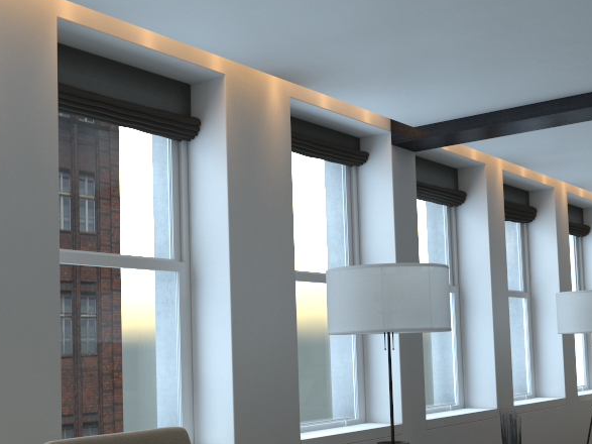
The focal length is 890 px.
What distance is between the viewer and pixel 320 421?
660cm

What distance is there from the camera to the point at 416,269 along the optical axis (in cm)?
491

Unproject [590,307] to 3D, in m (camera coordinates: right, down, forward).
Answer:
(2.54, 0.75, 7.99)

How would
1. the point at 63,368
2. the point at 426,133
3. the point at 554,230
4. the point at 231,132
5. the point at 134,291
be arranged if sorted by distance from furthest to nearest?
the point at 554,230 → the point at 426,133 → the point at 231,132 → the point at 134,291 → the point at 63,368

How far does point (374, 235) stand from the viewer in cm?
734

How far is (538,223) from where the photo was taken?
10.4 meters

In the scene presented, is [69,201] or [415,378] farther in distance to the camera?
[415,378]

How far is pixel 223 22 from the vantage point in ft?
15.6

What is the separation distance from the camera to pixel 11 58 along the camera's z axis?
428 cm

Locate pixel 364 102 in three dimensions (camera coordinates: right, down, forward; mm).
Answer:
(475, -836, 6441)

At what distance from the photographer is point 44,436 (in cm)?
417

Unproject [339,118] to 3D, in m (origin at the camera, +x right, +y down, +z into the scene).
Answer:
(0.32, -0.77, 6.85)

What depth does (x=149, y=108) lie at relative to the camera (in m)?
5.42

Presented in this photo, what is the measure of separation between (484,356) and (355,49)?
168 inches

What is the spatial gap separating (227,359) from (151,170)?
4.15 ft

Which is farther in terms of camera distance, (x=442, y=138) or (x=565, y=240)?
(x=565, y=240)

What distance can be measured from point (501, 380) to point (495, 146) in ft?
7.38

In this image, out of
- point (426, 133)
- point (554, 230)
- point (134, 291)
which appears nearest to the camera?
point (134, 291)

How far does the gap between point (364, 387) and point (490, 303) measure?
1.99m

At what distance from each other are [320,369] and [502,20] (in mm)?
2959

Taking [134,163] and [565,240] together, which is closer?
[134,163]

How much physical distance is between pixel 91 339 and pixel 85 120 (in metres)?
1.26

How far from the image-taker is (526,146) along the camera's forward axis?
8136 mm
